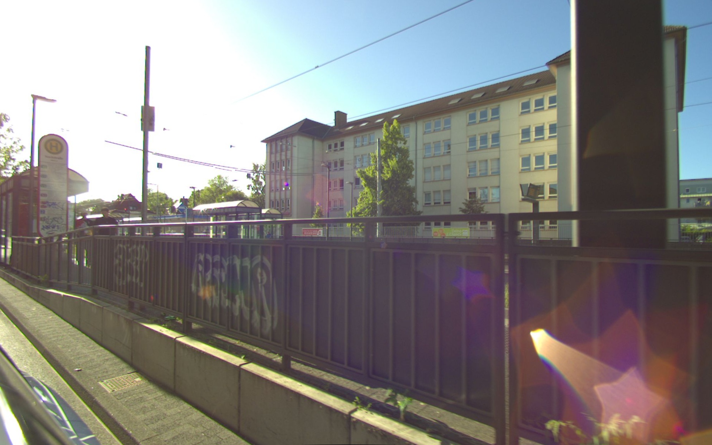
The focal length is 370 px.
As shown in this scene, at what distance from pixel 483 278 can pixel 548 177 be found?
35.3 meters

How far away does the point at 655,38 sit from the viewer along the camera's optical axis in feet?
4.41

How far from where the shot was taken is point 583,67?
150cm

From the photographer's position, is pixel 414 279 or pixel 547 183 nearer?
pixel 414 279

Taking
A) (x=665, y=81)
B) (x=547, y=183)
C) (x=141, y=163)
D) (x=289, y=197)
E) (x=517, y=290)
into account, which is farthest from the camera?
(x=289, y=197)

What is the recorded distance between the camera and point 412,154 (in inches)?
2052

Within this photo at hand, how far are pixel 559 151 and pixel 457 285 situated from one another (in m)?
37.3

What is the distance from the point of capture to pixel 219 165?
27150 millimetres

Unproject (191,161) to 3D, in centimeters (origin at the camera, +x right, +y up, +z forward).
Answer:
(-1139, 414, 2654)

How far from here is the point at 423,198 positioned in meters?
51.0

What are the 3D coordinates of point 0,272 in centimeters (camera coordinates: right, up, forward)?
(-999, -143, 1054)

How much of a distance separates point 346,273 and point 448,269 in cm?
339

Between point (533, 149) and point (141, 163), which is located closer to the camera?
point (141, 163)

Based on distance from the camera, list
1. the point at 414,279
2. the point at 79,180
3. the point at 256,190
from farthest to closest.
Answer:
the point at 256,190 > the point at 79,180 > the point at 414,279

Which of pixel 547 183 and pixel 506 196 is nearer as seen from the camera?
pixel 547 183

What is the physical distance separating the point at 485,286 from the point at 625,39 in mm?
8850

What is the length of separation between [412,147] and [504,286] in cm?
4475

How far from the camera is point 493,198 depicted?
44708mm

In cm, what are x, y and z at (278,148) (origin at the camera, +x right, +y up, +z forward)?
(-1240, 1219, 6366)

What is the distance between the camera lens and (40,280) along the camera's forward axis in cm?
716

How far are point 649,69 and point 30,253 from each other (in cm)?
1094

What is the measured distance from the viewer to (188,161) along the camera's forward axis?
2638 centimetres

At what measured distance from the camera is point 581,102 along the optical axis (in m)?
1.52
